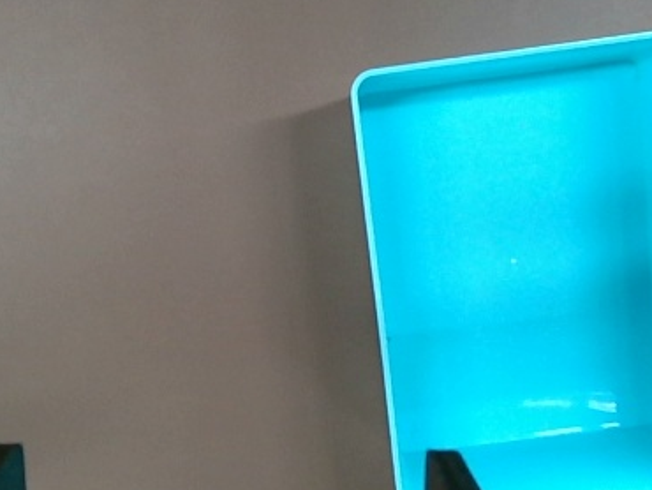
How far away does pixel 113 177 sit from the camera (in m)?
0.54

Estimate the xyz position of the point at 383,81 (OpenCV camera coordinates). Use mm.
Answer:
(40, -115, 480)

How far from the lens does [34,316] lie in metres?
0.55

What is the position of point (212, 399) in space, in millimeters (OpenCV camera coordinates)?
(-96, 129, 571)

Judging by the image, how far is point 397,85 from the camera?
51.1 centimetres

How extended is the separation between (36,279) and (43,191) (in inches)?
2.90

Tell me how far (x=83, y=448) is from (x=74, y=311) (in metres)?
0.12

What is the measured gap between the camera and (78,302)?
0.55 m

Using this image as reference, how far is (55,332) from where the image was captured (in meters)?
0.56

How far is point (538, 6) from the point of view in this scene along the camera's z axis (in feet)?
1.74

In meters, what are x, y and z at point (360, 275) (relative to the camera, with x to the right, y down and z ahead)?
(0.027, 0.025, 0.560)

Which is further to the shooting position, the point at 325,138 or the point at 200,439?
the point at 200,439

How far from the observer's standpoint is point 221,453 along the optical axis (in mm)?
580

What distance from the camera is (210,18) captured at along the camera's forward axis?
520 millimetres

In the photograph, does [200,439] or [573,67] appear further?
[200,439]

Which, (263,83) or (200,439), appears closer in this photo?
(263,83)

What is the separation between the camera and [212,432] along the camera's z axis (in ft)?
1.89

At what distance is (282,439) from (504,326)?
20.7cm

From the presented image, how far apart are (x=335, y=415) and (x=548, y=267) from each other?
8.36 inches

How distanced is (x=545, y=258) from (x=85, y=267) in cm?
37.3

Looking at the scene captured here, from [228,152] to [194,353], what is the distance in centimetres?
16.9
